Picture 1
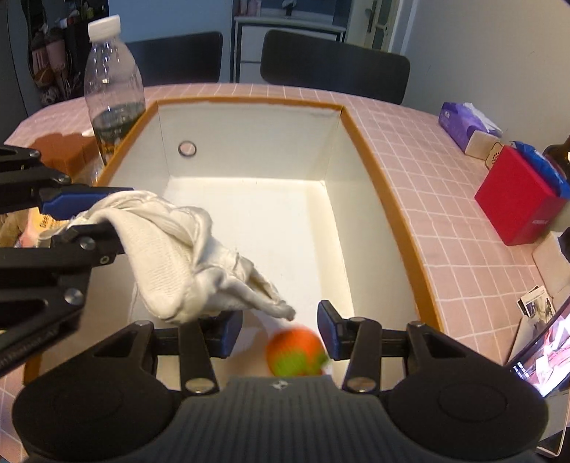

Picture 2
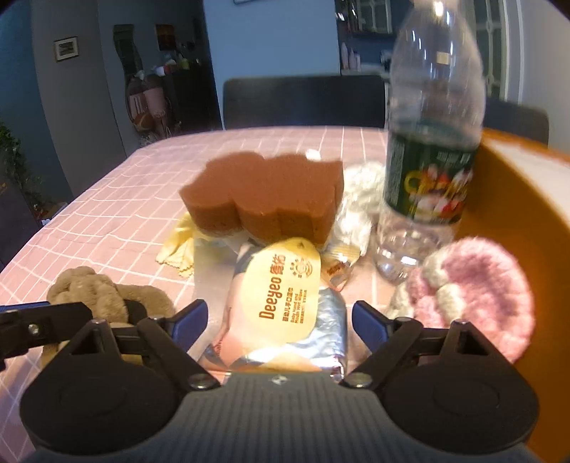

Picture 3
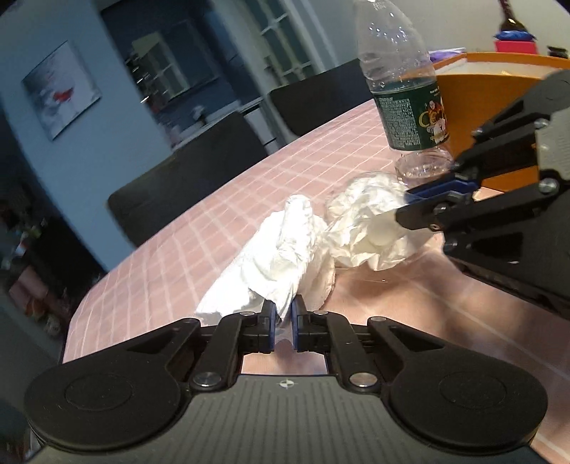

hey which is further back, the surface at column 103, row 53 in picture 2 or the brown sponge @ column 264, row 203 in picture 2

The surface at column 103, row 53 in picture 2 is farther.

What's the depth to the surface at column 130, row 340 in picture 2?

Close to 7.9 cm.

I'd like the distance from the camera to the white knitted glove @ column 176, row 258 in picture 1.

Its depth is about 10.4 cm.

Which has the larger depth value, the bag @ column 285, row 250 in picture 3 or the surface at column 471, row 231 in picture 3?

The bag @ column 285, row 250 in picture 3, it's more distant.

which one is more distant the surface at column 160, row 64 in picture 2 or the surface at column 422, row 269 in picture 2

The surface at column 160, row 64 in picture 2.

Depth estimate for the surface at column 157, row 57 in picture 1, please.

The depth is 57.1 cm.

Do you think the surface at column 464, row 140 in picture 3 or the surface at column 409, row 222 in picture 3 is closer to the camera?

Pretty sure it's the surface at column 409, row 222 in picture 3.

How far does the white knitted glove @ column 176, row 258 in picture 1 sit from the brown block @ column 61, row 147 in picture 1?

Estimated: 27.3 cm.

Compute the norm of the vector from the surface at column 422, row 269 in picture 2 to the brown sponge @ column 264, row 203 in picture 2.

Somewhere around 10.1 cm.

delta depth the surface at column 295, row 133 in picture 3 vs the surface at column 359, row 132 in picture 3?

Roughly 23.3 cm.

